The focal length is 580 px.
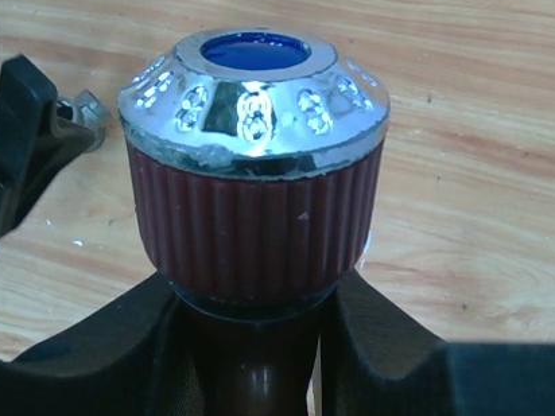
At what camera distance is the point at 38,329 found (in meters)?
0.388

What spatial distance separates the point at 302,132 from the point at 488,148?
0.331 metres

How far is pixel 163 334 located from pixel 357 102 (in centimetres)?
4.3

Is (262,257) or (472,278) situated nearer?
(262,257)

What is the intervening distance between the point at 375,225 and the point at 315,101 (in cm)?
30.6

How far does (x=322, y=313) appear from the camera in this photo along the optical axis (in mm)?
99

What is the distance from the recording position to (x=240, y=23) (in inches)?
15.86

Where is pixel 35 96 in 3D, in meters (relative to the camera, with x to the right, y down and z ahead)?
(-0.089, -0.041, 0.212)

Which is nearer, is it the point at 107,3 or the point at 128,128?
the point at 128,128

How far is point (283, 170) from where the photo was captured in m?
0.072

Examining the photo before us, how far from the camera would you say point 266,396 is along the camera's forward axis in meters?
0.097

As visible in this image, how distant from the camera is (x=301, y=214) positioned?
7.7 cm

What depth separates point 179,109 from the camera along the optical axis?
75mm

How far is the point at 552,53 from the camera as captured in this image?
37.7cm

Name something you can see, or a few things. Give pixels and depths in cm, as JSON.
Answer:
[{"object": "reddish-brown faucet", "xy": [255, 172], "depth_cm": 7.2}]

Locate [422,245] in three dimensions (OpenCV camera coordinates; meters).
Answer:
(0.092, 0.024, 0.369)

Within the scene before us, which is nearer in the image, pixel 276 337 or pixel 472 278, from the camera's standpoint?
pixel 276 337

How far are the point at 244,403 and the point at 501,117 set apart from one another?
330mm
